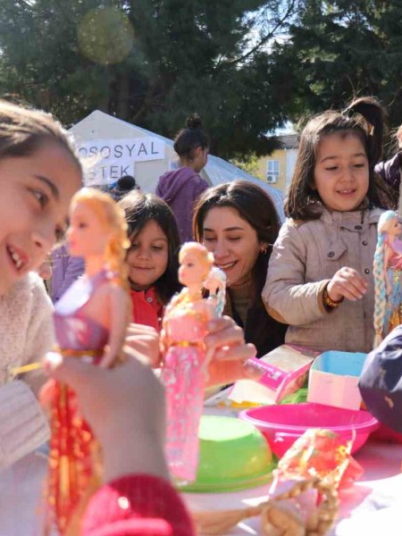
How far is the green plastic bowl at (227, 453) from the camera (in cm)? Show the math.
Edges: (179, 487), (274, 457)
Real size ~ 19.6 cm
Size in the image = sqrt((274 - 179)**2 + (487 - 457)**2) = 100 px
Focal length ~ 700 px
Distance = focal length * real size / size in the image = 700 * 19.6 / 100 = 137.2 cm
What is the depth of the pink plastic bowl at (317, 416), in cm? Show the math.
Edges: (254, 425), (376, 419)
Real size ~ 28.9 cm
Size in the image = sqrt((376 - 254)**2 + (425 - 419)**2) = 122 px
Distance = focal length * real size / size in the image = 700 * 28.9 / 122 = 165.8 cm
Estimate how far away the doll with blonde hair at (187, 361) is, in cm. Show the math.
Edges: (196, 243), (171, 475)
Real size ~ 36.6 cm
Size in the image = sqrt((196 - 171)**2 + (475 - 243)**2) = 233 px
Distance = focal length * real size / size in the image = 700 * 36.6 / 233 = 110.0 cm
